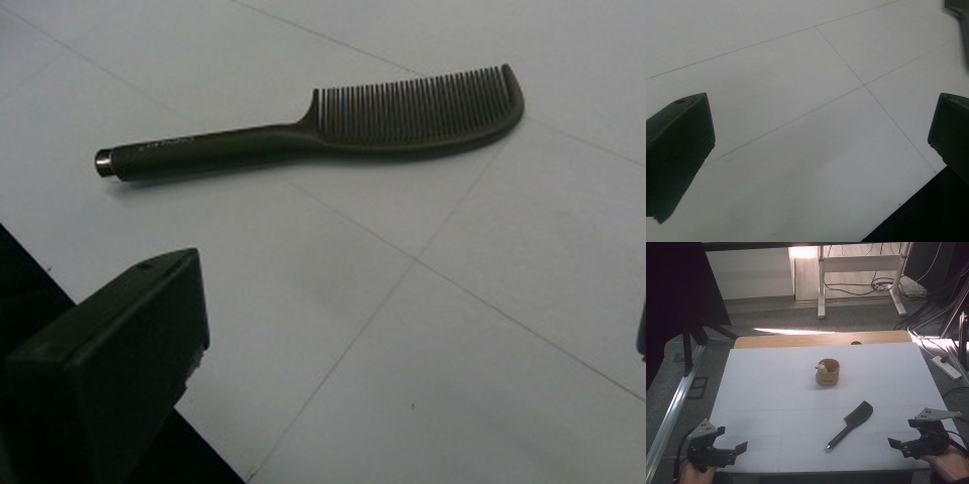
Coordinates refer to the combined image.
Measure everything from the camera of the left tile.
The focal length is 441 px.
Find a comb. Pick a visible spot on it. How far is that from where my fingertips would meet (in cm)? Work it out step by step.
Where the fingertips would meet: at (415, 267), depth ≈ 11.2 cm
Comb: at (356, 121), depth ≈ 22.5 cm
Ahead = object depth - fingertip depth = 22.5 - 11.2 = 11.3 cm
Right of the fingertips ≈ -2.1 cm
Down from the fingertips ≈ -6.8 cm
Distance = √(ahead² + right² + down²) = √(11.3² + (-2.1)² + (-6.8)²) = 13.4 cm
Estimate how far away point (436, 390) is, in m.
0.168
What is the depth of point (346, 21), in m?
0.274
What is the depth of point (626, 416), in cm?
15.3
